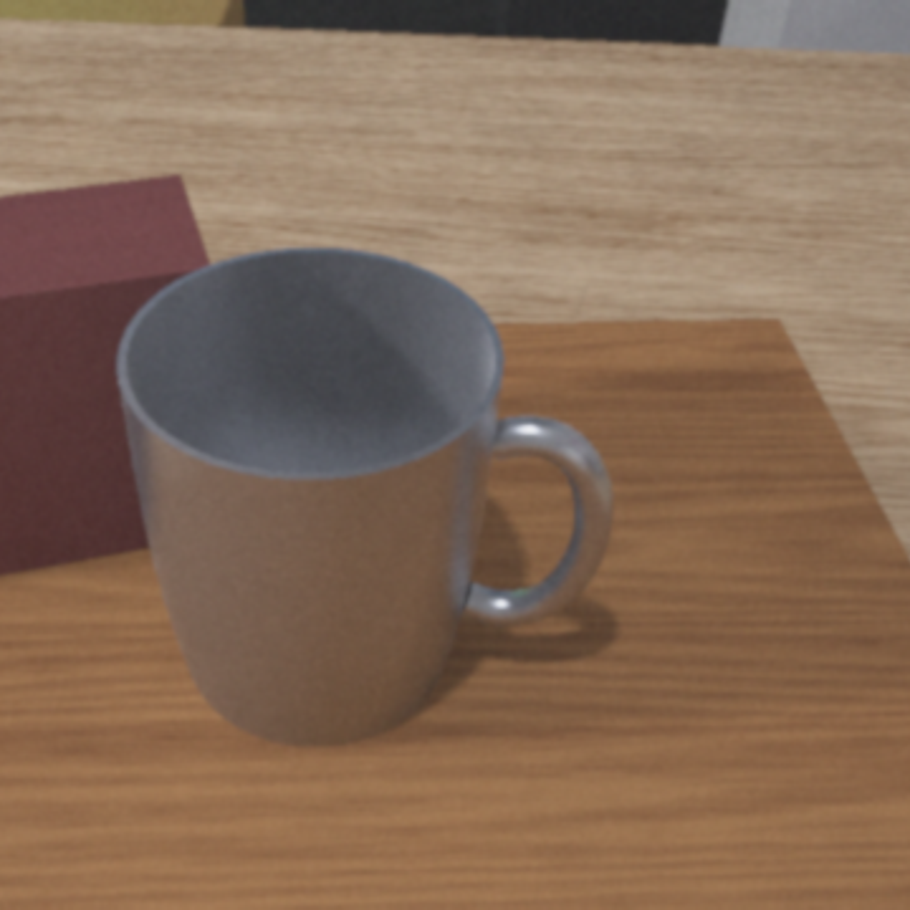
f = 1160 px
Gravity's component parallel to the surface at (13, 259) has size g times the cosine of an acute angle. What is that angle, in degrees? 90
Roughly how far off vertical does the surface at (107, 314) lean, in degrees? 0
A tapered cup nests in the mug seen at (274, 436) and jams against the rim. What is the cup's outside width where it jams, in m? 0.089
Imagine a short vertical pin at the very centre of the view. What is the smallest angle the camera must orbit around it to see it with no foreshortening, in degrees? 41
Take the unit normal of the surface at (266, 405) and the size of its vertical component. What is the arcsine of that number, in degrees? 3
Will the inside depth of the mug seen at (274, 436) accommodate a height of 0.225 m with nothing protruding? No.
